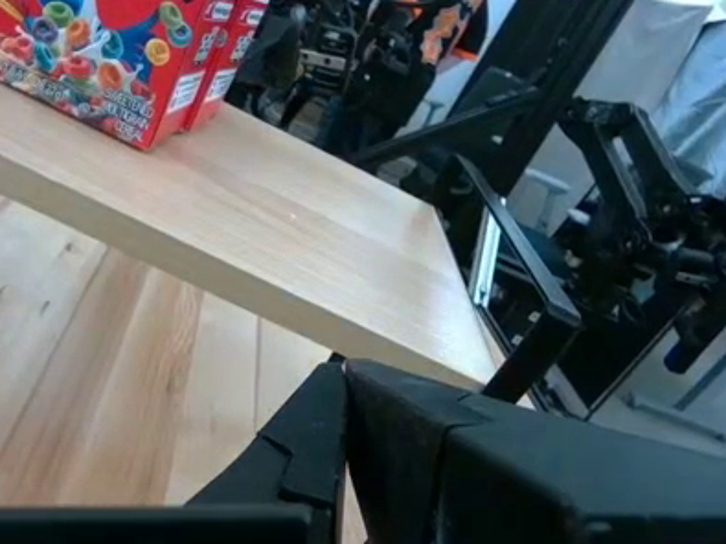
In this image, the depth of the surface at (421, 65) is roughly 222.6 cm.
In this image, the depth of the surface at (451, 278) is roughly 26.7 cm.
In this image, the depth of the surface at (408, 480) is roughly 6.8 cm.
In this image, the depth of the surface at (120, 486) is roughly 26.5 cm.
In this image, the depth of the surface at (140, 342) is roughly 36.2 cm.
